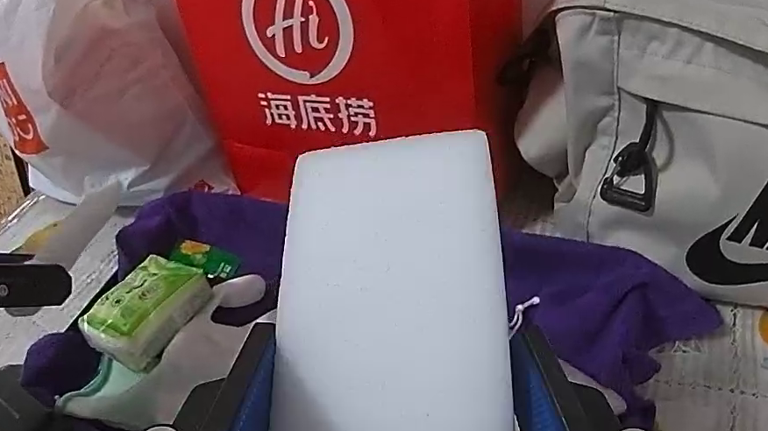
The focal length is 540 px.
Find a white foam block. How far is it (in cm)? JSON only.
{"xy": [394, 384], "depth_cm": 10.7}
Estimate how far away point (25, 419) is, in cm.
21.0
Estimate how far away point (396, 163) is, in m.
0.14
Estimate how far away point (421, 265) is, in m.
0.12
